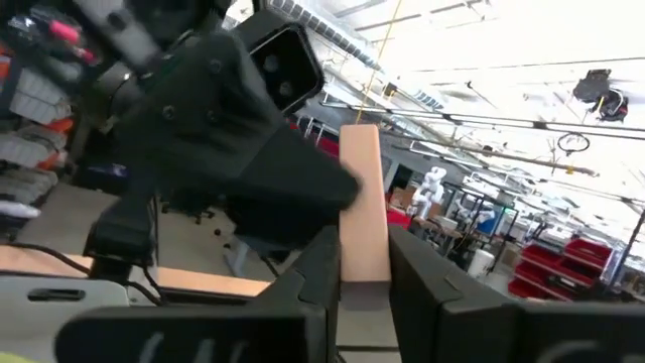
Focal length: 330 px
<question>The surface at (1,299) is how far from the camera?</question>
<answer>0.37 m.</answer>
<question>Which is closer to where the photo was taken from, the surface at (416,14) or the surface at (612,231)?</question>
<answer>The surface at (416,14).</answer>
<question>Is the surface at (175,233) nearer to the point the photo was taken from than the surface at (317,257)? Write 1 for yes and 0 for no.</question>
<answer>0</answer>
<question>If you stretched a string from the surface at (175,233) straight to the surface at (317,257), how long would it be?</question>
<answer>3.23 m.</answer>
<question>I want to know how far the surface at (464,223) is from the camera.</question>
<answer>5.33 m.</answer>
<question>Report the point-to-point distance between the surface at (612,231) and the surface at (464,223).</question>
<answer>2.15 m.</answer>
<question>Let me know the depth of the surface at (504,173).</question>
<answer>5.21 m.</answer>
